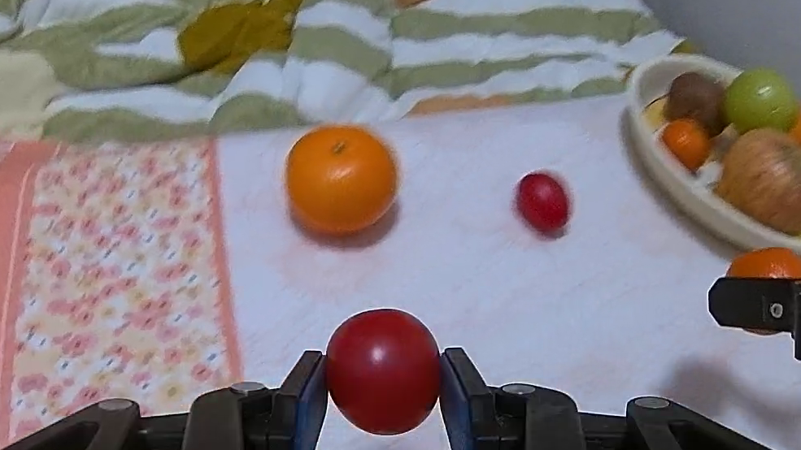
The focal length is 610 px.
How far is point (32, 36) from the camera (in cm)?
71.4
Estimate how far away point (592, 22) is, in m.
0.868
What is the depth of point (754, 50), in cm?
89.7
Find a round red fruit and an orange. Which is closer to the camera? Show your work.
Round red fruit: at (380, 360), depth ≈ 13.8 cm
Orange: at (339, 170), depth ≈ 28.8 cm
Comparison: 13.8 < 28.8
Closer to the camera: round red fruit
